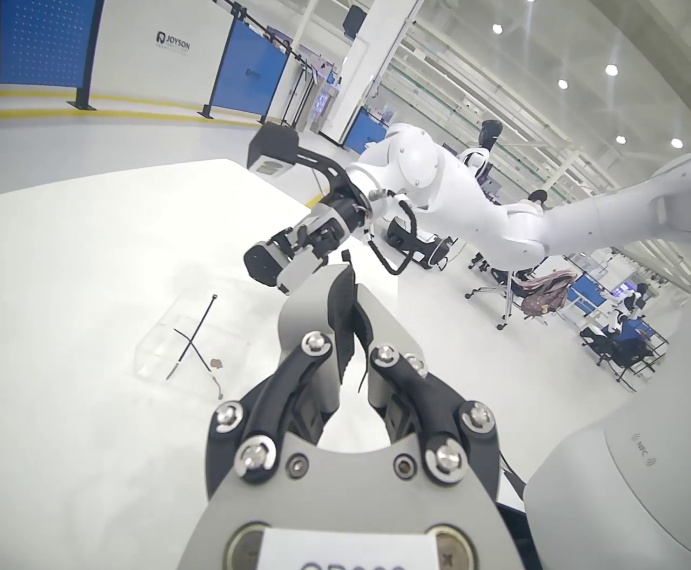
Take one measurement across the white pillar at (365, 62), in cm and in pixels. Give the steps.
True size: about 62.9 cm
Endpoints: (347, 53), (383, 72)
Apparent size = sqrt((383 - 347)^2 + (72 - 53)^2) = 41 px
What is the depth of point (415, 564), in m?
0.042
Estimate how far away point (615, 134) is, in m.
3.720
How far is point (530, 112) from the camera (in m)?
4.210
